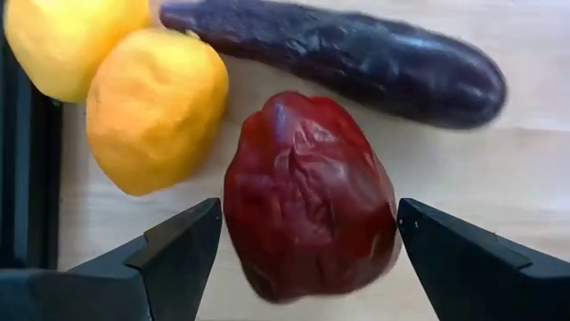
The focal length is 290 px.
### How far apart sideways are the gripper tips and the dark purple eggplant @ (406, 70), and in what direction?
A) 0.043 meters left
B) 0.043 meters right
B) 0.043 meters right

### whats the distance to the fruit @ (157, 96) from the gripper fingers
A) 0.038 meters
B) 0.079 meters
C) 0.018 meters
B) 0.079 meters

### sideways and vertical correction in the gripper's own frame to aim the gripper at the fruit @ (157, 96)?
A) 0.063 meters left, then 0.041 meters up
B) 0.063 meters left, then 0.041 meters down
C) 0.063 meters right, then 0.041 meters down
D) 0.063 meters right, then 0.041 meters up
A) 0.063 meters left, then 0.041 meters up

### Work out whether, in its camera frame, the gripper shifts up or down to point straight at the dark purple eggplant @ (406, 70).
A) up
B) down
A) up

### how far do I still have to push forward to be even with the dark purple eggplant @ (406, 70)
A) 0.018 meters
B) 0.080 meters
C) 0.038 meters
C) 0.038 meters

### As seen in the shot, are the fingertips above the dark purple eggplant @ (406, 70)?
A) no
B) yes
A) no

